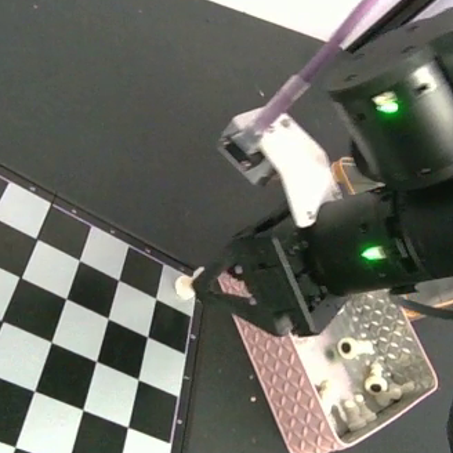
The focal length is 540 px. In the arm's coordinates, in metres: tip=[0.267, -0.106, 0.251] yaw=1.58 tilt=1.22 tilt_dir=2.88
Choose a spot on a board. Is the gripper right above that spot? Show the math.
Board: pixel (58, 329)
Where the gripper would land: left of the picture
Gap right in the picture ≈ 0.050 m
Gap up in the picture ≈ 0.121 m
Picture right, in the arm's axes = (cos(yaw), sin(yaw)) = (cos(1.58), sin(1.58)) = (-0.009, 1.000)
Picture up, in the arm's axes = (-sin(yaw), cos(yaw)) = (-1.000, -0.009)
Move = gap right × picture right + gap up × picture up = 0.050 × (-0.009, 1.000) + 0.121 × (-1.000, -0.009) = (-0.121, 0.049) m
Target = tip + move = (0.267, -0.106) + (-0.121, 0.049) = (0.146, -0.057) m
Distance to move = √((-0.121)² + 0.049²) = 0.131 m
Lined up (within 0.02 m)? 0.131 ≥ 0.02, so no
